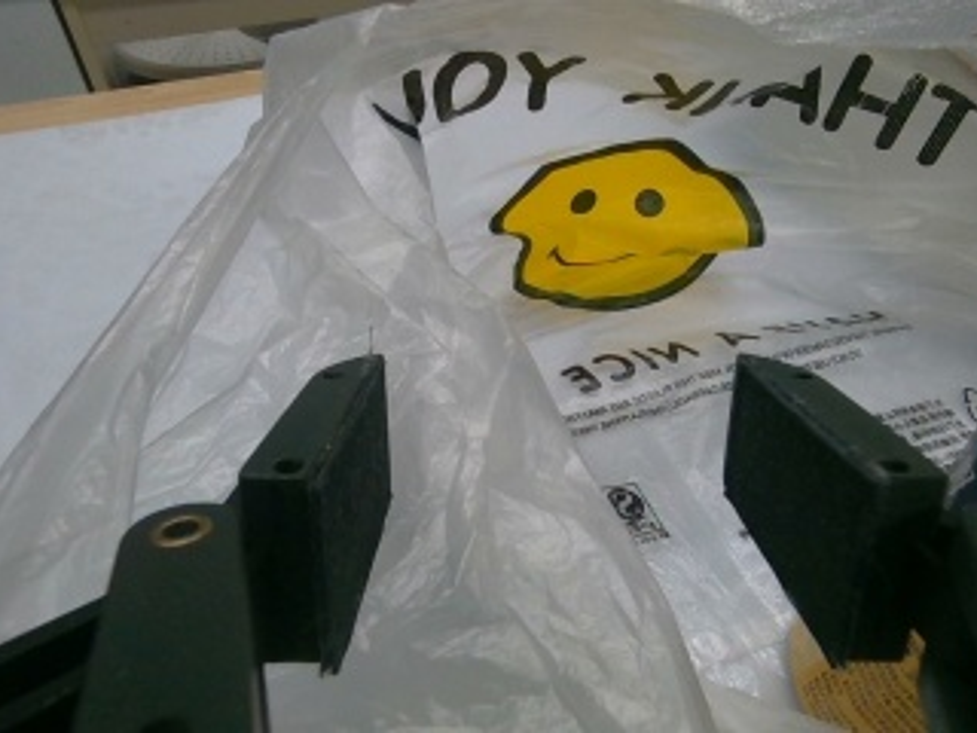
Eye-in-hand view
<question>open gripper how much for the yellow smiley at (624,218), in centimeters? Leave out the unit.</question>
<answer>6.5</answer>
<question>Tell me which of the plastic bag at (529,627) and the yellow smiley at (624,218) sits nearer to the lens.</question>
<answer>plastic bag</answer>
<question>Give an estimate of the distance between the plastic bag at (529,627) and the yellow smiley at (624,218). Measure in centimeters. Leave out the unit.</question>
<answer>16.3</answer>
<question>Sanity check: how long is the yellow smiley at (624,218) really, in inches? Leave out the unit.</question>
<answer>3.7</answer>
